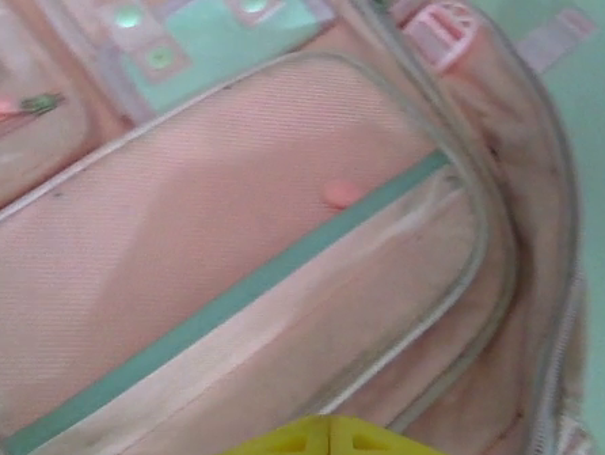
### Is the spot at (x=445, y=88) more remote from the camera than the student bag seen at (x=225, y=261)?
Yes

